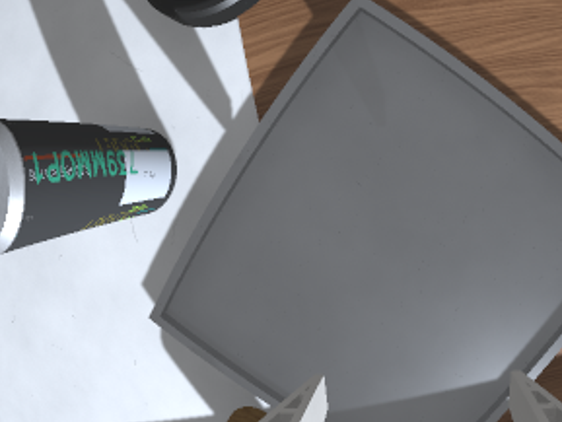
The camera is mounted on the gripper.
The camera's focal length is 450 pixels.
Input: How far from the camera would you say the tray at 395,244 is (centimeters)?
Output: Around 23.9 centimeters
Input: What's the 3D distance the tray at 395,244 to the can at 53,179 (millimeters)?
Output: Around 174 millimeters
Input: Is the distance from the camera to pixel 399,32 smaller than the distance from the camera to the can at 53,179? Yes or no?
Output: No
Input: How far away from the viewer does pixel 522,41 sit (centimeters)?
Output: Around 21.2 centimeters
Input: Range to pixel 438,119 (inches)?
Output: Around 8.9 inches
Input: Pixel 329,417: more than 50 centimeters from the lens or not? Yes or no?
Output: No
